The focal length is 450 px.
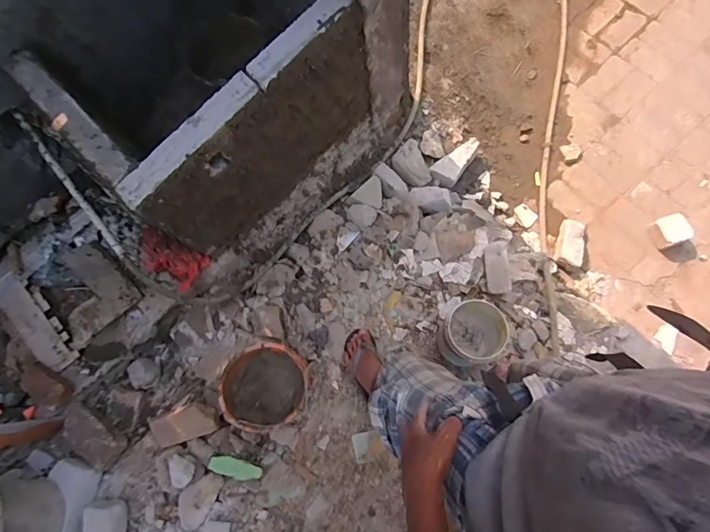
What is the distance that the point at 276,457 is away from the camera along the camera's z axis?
1359 millimetres

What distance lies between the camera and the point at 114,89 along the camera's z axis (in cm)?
130.3

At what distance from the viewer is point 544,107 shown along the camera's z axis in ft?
5.634

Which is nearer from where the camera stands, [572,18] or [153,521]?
[153,521]

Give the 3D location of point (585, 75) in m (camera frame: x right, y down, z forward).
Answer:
(0.886, -0.735, 1.732)

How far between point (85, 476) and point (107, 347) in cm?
39.5

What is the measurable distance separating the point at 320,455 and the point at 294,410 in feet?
0.537

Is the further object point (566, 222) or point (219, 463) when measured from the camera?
point (566, 222)

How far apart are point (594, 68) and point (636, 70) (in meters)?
0.149

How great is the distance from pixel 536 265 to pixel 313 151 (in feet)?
2.753

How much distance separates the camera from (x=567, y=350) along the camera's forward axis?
144.7 centimetres

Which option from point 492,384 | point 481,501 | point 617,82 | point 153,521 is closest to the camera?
point 481,501

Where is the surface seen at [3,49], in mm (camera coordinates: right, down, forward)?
(-829, -510, 1061)

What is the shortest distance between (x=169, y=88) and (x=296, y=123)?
0.530 metres

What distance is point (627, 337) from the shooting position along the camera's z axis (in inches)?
57.97

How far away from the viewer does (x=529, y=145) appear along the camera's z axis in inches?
66.58

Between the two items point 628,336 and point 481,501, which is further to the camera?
point 628,336

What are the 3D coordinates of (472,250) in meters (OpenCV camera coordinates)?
(0.391, -0.053, 1.495)

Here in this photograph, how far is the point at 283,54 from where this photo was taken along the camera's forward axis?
100.5cm

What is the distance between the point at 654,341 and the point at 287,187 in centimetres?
127.7

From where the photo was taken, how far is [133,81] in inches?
52.05

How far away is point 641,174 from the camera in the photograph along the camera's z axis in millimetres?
1610

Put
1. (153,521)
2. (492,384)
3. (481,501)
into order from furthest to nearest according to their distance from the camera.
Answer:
1. (153,521)
2. (492,384)
3. (481,501)
